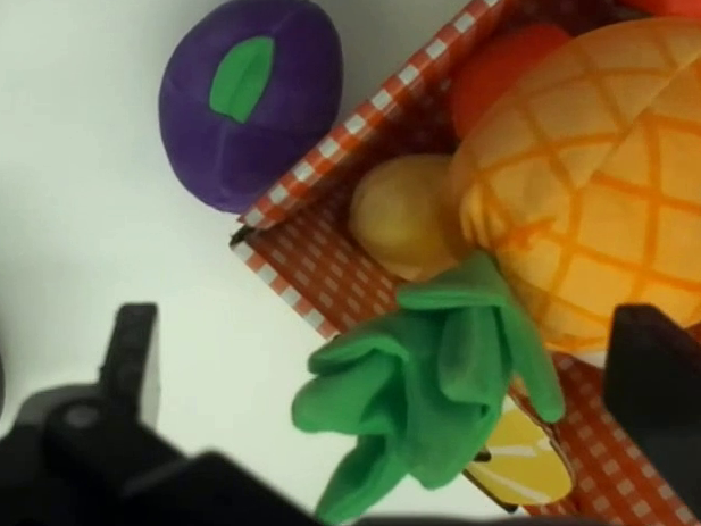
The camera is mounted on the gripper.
The pineapple plush toy at pixel [635, 190] is at a depth of 22.3 centimeters.
In this photo, of pixel [574, 152] and pixel [189, 305], the more distant one is pixel [189, 305].
Pixel [68, 225] lies at roughly 35.8 centimeters from the camera.
Pixel [116, 94] is at a depth of 34.1 centimeters.
From where the picture was taken, pixel [10, 69] is about 33.5 centimeters away.
Measured point to point, the pineapple plush toy at pixel [635, 190] and pixel [284, 13] are 13.2 centimeters apart.
